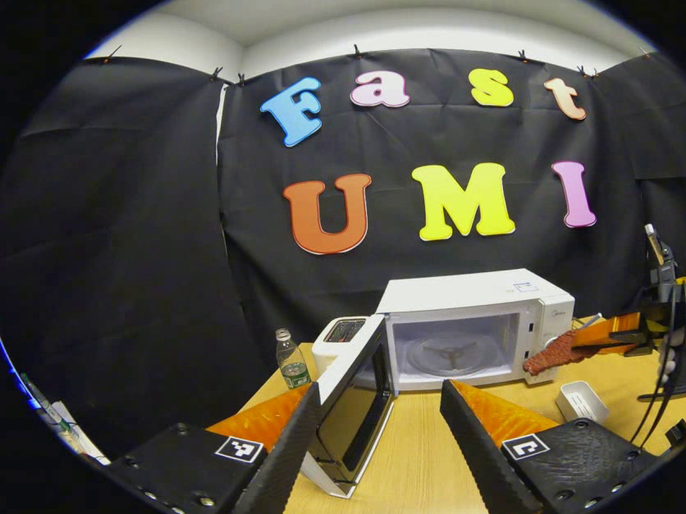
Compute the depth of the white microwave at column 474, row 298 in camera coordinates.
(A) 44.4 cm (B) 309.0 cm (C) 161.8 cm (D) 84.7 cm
A
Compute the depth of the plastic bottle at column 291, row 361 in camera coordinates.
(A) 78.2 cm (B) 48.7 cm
B
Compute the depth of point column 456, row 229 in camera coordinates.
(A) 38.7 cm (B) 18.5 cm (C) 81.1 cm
C
